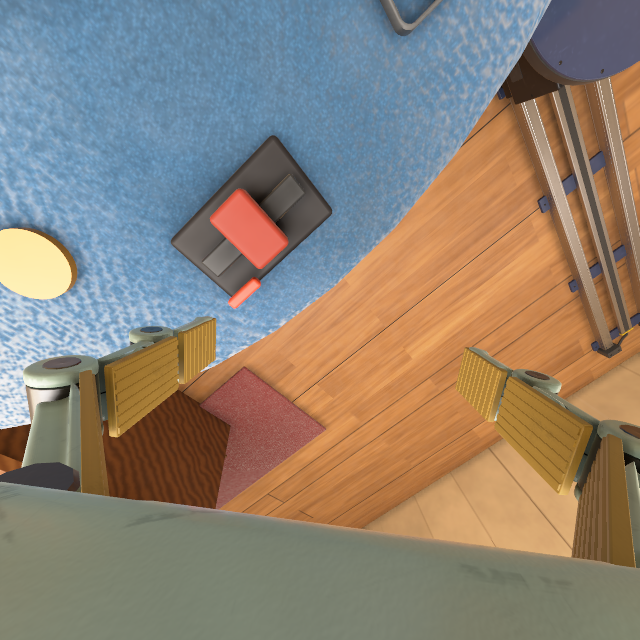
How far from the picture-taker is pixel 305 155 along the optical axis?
0.232m

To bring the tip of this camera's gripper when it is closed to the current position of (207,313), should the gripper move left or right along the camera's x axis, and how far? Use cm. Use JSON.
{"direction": "left", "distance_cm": 12.7}

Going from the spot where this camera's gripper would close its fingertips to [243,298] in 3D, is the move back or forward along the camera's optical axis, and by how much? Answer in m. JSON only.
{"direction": "forward", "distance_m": 0.054}

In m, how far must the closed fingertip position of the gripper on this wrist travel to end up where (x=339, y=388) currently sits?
1.134

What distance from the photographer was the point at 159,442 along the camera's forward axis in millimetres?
936

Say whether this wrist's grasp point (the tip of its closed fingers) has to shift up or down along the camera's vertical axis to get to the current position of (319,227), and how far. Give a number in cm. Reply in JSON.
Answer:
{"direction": "up", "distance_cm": 11.2}

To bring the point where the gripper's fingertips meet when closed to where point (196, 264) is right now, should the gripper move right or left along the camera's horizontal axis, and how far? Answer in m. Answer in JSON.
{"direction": "left", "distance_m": 0.126}

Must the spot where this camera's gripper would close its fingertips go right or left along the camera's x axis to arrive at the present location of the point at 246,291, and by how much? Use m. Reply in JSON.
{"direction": "left", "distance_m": 0.079}

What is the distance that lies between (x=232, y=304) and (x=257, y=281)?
0.032 meters

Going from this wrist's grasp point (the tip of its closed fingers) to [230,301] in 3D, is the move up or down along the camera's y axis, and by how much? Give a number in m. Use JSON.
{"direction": "up", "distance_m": 0.041}

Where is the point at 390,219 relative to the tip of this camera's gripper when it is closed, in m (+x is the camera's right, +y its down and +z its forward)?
(0.057, -0.122, 0.068)

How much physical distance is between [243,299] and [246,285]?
14 mm

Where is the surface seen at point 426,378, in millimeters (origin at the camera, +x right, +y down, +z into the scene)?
(524, 288, 1345)

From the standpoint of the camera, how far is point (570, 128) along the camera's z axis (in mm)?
918

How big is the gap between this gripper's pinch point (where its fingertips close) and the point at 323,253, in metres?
0.116

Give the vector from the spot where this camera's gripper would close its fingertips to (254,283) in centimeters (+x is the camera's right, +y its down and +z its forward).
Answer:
(-7.1, -5.7, 5.0)

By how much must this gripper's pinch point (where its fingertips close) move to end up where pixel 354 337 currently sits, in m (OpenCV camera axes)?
(0.137, 0.052, 0.982)

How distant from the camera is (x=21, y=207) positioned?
21.9 cm

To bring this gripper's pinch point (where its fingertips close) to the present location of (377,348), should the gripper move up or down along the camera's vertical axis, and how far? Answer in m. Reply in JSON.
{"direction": "down", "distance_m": 0.104}
